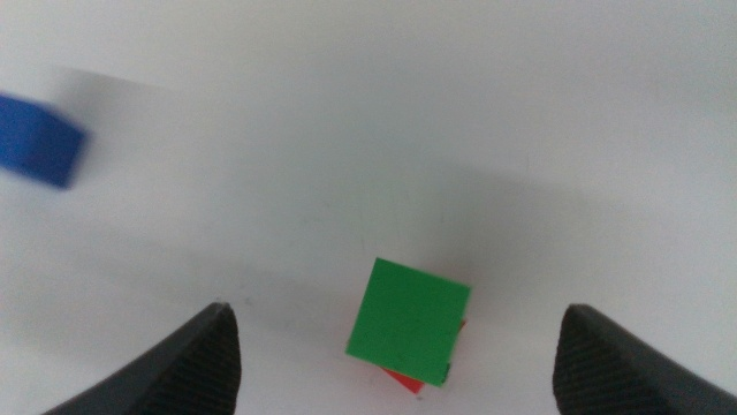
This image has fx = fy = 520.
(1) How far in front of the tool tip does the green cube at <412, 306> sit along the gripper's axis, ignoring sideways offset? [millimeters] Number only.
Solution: 124
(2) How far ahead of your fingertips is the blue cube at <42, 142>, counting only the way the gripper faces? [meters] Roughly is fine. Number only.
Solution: 0.25
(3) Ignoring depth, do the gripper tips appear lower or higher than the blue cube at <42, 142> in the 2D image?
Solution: lower
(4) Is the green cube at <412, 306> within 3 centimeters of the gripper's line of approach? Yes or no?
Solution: no
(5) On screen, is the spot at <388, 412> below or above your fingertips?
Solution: below
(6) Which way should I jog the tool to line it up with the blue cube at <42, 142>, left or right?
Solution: left
